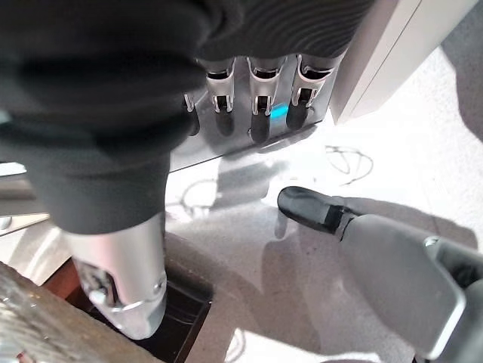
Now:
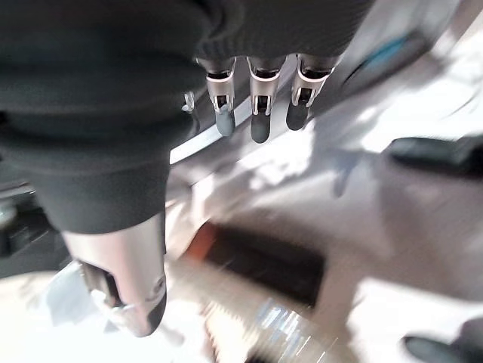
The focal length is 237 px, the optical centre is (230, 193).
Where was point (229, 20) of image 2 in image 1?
on the gripper
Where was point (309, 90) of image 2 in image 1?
on the gripper
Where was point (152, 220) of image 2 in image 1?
on the gripper
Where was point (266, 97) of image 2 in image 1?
on the gripper
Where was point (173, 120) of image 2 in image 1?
on the gripper
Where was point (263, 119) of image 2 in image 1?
on the gripper
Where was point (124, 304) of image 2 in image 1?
on the gripper
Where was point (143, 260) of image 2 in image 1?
on the gripper
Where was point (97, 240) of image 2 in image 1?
on the gripper
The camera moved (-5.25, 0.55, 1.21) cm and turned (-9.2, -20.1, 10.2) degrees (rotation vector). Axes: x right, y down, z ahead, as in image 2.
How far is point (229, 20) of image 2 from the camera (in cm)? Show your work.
Match in image 1: it moves with the camera, so can't triangulate
Estimated depth ≈ 5.9 cm
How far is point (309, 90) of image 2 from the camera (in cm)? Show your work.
Match in image 1: it moves with the camera, so can't triangulate
Estimated depth ≈ 14.2 cm
